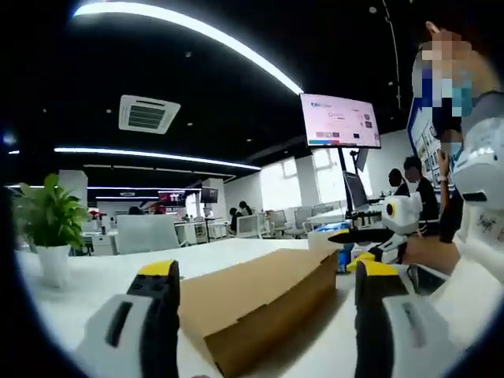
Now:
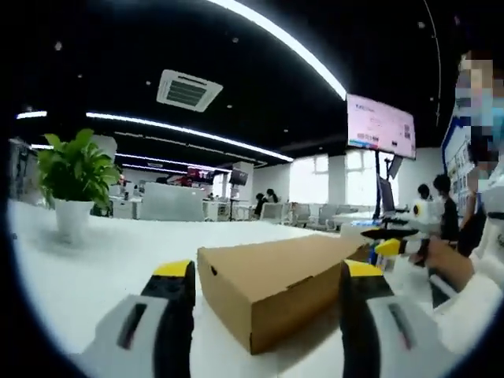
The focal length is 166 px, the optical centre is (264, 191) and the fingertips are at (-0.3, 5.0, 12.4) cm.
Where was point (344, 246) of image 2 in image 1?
[311, 257]
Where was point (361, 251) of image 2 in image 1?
[331, 260]
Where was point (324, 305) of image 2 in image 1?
[299, 319]
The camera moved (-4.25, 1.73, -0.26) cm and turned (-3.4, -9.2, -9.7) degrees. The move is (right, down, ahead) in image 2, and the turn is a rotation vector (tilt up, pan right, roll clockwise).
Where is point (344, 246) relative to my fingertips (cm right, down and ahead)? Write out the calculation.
Match in image 1: (311, 257)
Lens distortion: too large to triangulate
Depth ≈ 28.0 cm
Right of the camera ≈ 15.4 cm
Down from the camera ≈ 10.6 cm
From the fingertips = (right, down, depth) - fingertips = (15.4, 10.6, 28.0) - (-0.3, 5.0, 12.4) = (15.7, 5.6, 15.6) cm
Between the fingers? no
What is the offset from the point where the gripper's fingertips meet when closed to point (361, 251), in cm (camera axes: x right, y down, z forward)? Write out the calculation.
Match in image 1: (331, 260)
Lens distortion: too large to triangulate
Depth ≈ 25.9 cm
Right of the camera ≈ 18.4 cm
Down from the camera ≈ 11.4 cm
From the fingertips = (right, down, depth) - fingertips = (18.4, 11.4, 25.9) - (-0.3, 5.0, 12.4) = (18.7, 6.4, 13.5) cm
Between the fingers? no
